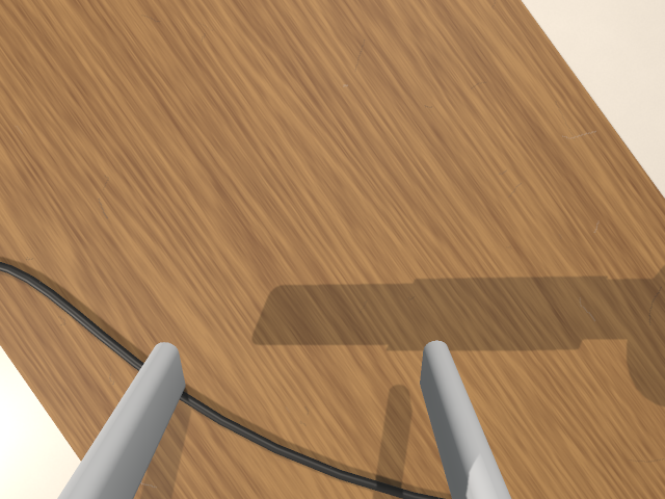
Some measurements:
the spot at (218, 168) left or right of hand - Left
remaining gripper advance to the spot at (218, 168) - 54 millimeters
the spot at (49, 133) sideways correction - Left by 99 millimeters
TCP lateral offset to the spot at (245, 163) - Left by 24 millimeters
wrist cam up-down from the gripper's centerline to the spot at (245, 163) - Up by 52 millimeters
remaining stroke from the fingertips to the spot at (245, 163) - 55 millimeters
